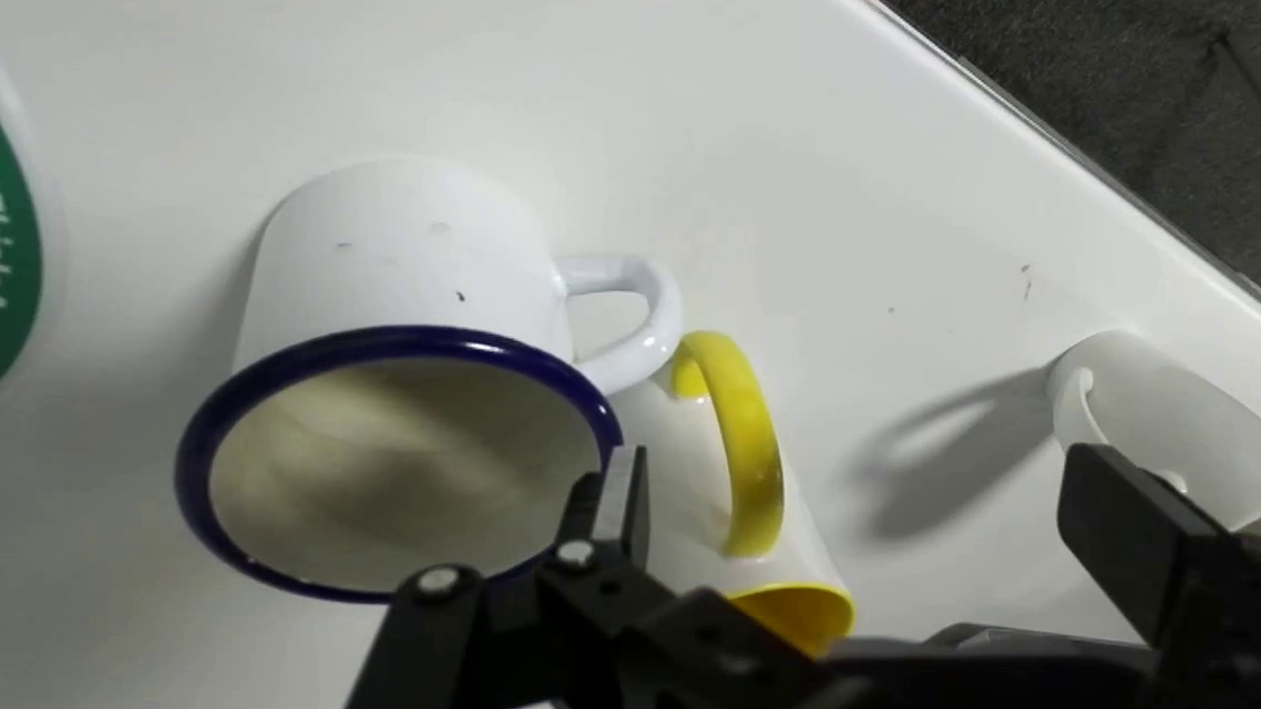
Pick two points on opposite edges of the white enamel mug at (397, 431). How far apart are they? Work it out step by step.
Actual span ≈ 11.1 cm
Edge pixels: (316, 594), (514, 198)
Span in the image = √((514 - 316)² + (594 - 198)²) = 443 px
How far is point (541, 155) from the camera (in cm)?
20.6
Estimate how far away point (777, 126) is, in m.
0.22
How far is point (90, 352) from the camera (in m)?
0.21
